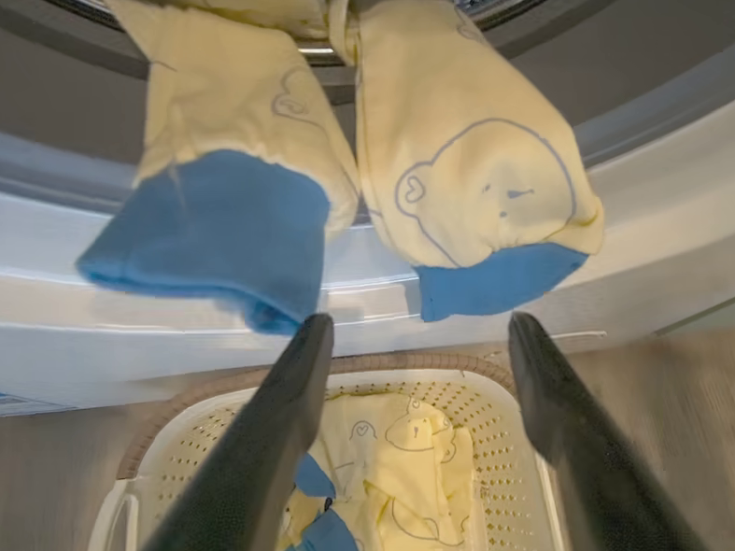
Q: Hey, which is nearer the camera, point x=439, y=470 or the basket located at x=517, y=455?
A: the basket located at x=517, y=455
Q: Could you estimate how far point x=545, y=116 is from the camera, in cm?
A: 14.2 cm
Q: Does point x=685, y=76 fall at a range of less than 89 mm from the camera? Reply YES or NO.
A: NO
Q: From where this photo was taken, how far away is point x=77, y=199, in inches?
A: 7.1 in
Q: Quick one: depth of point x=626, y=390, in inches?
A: 19.3 in
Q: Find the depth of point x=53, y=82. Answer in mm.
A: 154 mm
